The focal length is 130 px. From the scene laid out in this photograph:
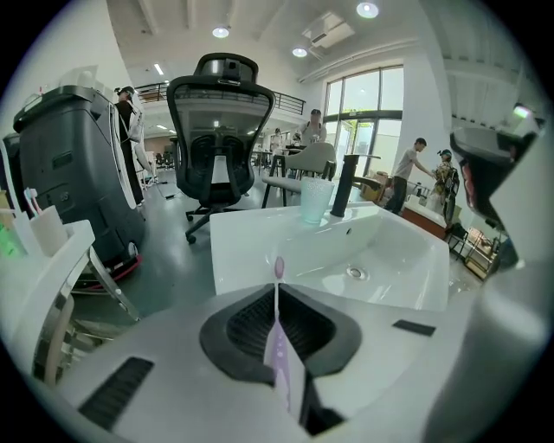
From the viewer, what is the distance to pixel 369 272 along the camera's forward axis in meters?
0.337

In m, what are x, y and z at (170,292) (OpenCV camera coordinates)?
(-0.521, 0.360, 0.492)

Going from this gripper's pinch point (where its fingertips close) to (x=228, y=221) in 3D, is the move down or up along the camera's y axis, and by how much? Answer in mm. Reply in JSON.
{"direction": "up", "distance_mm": 50}

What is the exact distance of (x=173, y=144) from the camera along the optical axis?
690 mm

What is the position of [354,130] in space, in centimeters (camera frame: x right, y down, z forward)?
(269.5, -308.9, 355.5)

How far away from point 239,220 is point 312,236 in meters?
0.167

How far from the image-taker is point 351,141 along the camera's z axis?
3800 mm

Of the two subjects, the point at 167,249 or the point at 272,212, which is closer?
the point at 272,212

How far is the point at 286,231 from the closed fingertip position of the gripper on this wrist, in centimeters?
16.2

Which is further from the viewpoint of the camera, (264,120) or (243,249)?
(264,120)

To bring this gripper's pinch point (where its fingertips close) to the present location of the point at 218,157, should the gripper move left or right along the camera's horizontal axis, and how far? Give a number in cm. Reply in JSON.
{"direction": "left", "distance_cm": 30.8}

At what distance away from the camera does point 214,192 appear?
28.01 inches

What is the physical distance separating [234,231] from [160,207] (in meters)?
1.709

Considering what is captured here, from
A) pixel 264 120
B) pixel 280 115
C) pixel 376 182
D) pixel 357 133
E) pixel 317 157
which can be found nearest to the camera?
pixel 376 182

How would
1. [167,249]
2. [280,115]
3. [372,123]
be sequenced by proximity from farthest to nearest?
[280,115] → [372,123] → [167,249]

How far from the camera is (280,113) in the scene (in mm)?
4438

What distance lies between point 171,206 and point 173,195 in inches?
17.52

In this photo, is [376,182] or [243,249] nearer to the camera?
[243,249]

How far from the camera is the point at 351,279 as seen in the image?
316 millimetres

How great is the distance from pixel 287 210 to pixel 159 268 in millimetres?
819

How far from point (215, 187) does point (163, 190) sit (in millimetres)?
2031

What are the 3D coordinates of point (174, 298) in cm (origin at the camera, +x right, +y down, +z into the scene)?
(-48.3, 37.3, 47.6)

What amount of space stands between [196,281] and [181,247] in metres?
0.343

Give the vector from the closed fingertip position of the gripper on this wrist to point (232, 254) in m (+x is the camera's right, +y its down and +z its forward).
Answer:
(-0.072, -0.002, 0.075)

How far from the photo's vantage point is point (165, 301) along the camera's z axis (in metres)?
0.447

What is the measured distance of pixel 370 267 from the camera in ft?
1.150

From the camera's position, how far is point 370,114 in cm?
284.7
